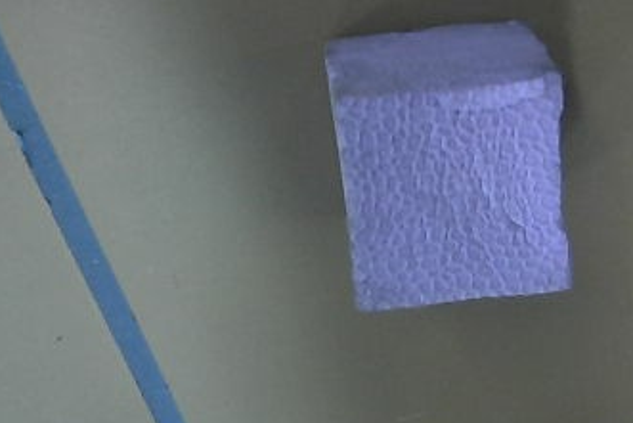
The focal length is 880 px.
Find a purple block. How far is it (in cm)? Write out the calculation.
Position in the image: (446, 111)
Edges: (342, 176), (559, 152)
Apparent size = sqrt((559 - 342)^2 + (176 - 152)^2) = 218 px
Real size: about 5.2 cm
Distance from the camera = focal length * real size / apparent size = 880 * 5.2 / 218 = 21.0 cm
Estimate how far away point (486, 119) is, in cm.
20.8
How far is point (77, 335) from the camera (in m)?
0.301
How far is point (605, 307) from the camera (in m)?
0.302
